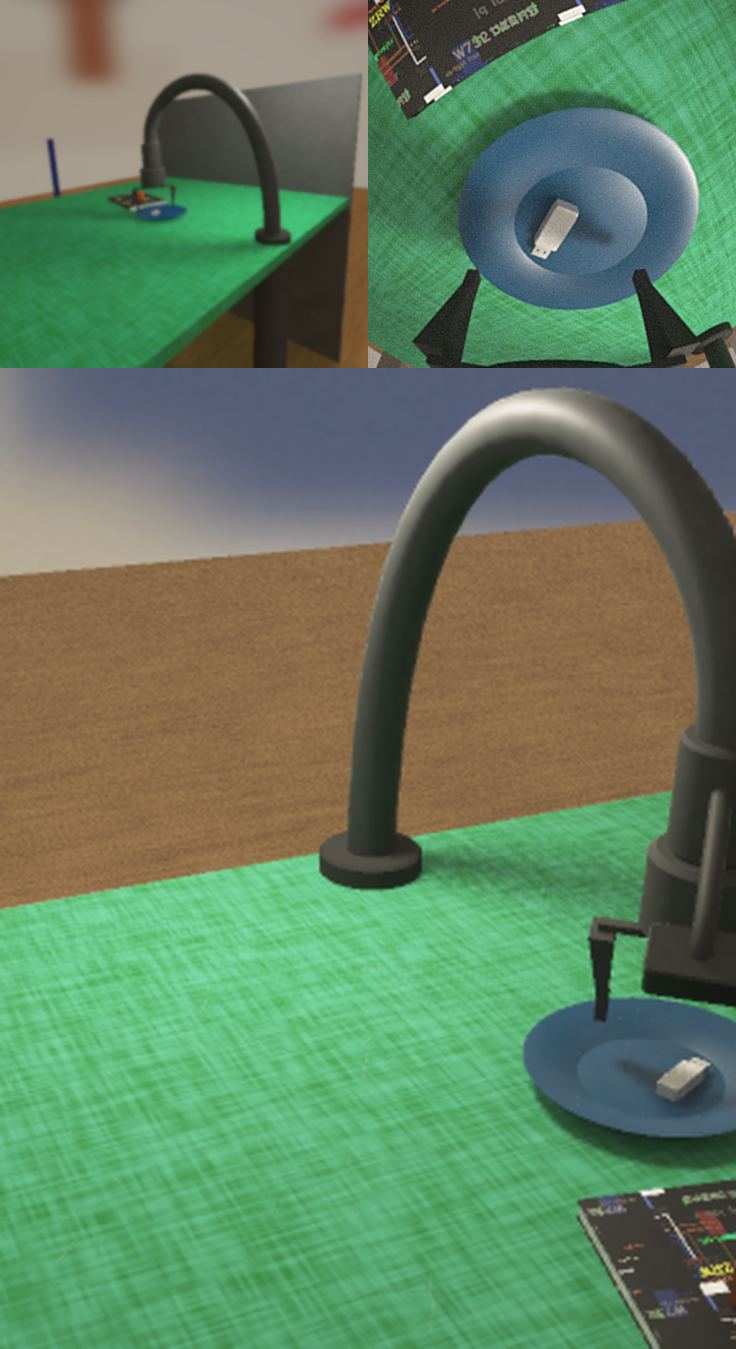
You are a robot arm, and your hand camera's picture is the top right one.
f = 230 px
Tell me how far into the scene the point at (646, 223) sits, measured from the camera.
16.2 centimeters, roughly.
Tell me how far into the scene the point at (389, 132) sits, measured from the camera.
13.3 centimeters, roughly.
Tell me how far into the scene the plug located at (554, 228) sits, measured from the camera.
15.0 centimeters, roughly.
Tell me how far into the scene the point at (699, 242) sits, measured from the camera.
17.9 centimeters, roughly.
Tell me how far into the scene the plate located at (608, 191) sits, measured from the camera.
15.0 centimeters, roughly.
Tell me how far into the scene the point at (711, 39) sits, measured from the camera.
10.5 centimeters, roughly.
